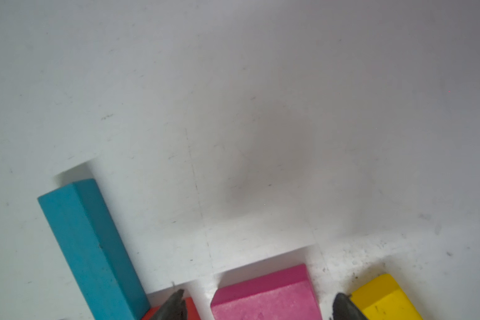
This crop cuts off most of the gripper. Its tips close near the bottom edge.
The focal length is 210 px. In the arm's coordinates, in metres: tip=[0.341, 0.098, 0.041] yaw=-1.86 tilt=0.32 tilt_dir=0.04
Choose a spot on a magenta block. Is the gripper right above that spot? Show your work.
Magenta block: pixel (266, 307)
Where the gripper would land: (258, 265)
Error right in the image ≈ 0.006 m
Error up in the image ≈ -0.016 m
Image right, in the arm's axes = (cos(yaw), sin(yaw)) = (cos(-1.86), sin(-1.86)) = (-0.285, -0.958)
Image up, in the arm's axes = (-sin(yaw), cos(yaw)) = (0.958, -0.285)
Move = error right * image right + error up * image up = 0.006 * (-0.285, -0.958) + (-0.016) * (0.958, -0.285) = (-0.017, -0.001) m
Target = tip + move = (0.341, 0.098) + (-0.017, -0.001) = (0.324, 0.097) m
Length of the move = sqrt((-0.017)^2 + (-0.001)^2) = 0.017 m
Lined up (within 0.02 m)? 0.017 < 0.02, so yes
